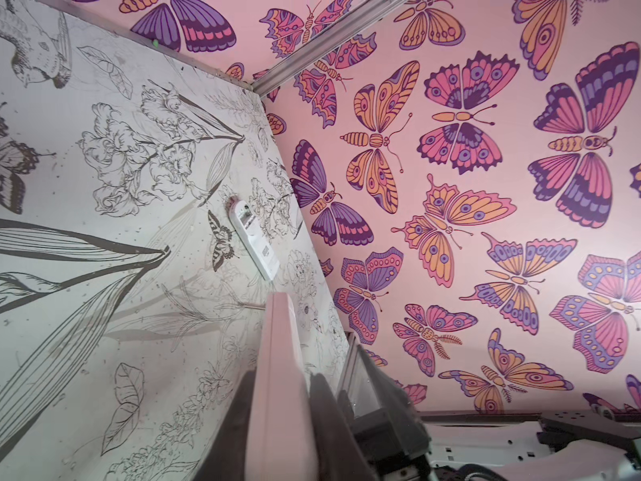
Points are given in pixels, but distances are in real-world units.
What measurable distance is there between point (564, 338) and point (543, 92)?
51.9 cm

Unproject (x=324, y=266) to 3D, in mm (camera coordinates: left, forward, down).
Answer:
(-5, 838, 74)

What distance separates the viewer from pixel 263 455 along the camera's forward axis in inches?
2.30

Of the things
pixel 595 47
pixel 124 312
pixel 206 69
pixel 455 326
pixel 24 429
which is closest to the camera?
pixel 24 429

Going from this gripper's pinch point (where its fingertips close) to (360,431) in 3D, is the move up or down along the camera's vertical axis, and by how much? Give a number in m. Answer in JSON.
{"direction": "down", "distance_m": 0.119}

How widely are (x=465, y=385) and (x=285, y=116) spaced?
86.2 centimetres

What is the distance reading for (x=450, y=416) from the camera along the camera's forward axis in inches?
33.40

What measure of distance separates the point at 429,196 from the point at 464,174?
8.5 centimetres

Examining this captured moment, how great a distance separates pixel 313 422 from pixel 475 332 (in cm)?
82.2

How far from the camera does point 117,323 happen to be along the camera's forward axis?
0.791 feet

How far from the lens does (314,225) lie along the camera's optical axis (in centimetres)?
81.2

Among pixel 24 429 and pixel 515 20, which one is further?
pixel 515 20

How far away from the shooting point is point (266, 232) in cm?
54.6

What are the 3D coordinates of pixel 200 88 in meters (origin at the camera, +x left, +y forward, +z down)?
(0.222, 0.468, -0.263)

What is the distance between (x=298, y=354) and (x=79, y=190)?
0.282m

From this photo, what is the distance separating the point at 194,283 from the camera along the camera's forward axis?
0.341m

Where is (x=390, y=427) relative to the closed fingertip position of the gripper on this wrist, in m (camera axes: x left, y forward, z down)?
(-0.075, 0.166, 0.110)

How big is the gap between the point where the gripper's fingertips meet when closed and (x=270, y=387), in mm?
19

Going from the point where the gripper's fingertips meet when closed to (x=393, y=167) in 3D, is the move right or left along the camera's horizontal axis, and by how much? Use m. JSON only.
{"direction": "right", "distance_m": 0.194}

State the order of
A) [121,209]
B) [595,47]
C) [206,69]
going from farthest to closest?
[595,47] → [206,69] → [121,209]

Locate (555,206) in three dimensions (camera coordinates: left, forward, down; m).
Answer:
(-0.500, 0.659, -0.071)

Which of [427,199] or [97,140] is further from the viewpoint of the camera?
[427,199]

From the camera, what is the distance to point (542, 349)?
0.743 metres

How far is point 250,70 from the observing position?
0.656 meters

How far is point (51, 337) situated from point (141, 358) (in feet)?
0.266

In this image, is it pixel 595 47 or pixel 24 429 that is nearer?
pixel 24 429

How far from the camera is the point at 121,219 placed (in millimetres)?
270
